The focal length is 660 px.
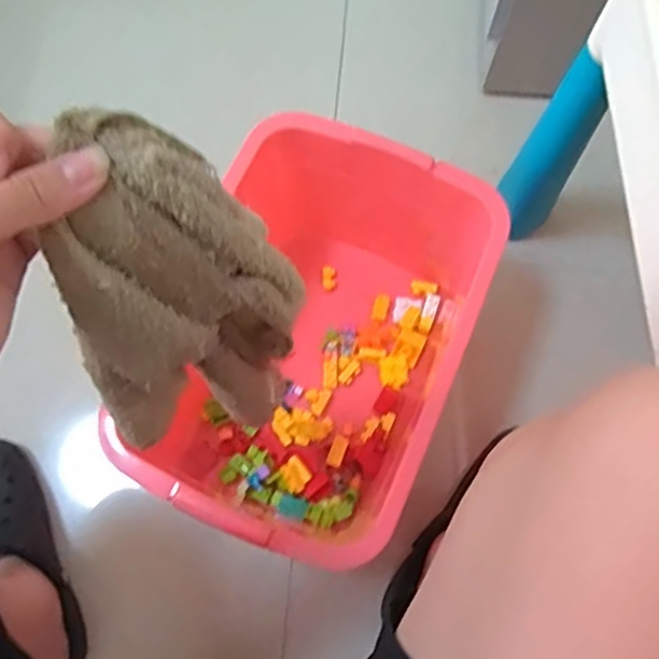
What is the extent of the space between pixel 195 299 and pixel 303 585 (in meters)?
0.525

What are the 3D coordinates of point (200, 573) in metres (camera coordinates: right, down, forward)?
(-0.149, 0.282, 0.767)

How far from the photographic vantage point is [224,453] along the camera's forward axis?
2.527 ft

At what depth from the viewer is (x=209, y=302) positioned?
1.068ft

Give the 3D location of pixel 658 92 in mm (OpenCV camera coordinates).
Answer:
(226, -163, 456)

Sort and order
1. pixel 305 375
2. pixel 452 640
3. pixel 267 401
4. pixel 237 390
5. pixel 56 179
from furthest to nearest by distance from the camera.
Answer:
pixel 305 375, pixel 267 401, pixel 237 390, pixel 452 640, pixel 56 179

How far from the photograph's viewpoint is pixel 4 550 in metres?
0.672

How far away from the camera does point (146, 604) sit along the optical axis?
0.755 meters

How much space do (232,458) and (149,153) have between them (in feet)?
1.820

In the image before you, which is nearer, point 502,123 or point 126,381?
point 126,381

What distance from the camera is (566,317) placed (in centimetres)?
86.0

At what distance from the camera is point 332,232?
2.609 feet

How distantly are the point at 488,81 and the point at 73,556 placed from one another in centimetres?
80.7

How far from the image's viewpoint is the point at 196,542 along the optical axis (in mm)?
778

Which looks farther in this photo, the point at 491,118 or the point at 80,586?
the point at 491,118

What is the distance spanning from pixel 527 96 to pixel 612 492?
74.6cm

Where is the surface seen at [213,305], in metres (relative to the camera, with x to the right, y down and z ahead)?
(-0.058, -0.012, 0.330)

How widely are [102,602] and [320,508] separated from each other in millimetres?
271

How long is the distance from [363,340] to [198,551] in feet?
1.030

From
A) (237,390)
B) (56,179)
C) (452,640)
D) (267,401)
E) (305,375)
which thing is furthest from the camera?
(305,375)

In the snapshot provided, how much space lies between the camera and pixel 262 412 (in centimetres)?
53.9

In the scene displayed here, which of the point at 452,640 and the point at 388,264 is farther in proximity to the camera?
the point at 388,264

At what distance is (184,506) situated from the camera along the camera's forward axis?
556mm
